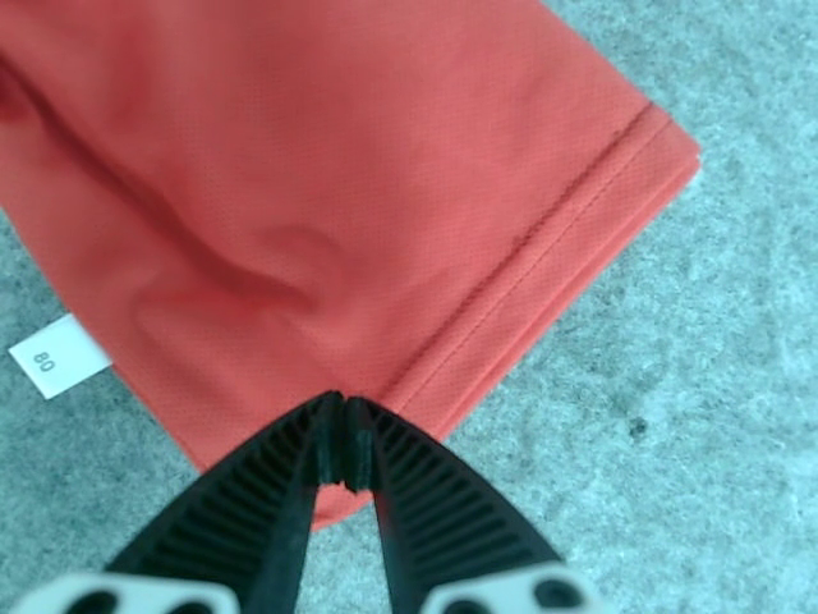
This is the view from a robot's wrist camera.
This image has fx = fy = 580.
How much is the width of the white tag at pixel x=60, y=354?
2.1 centimetres.

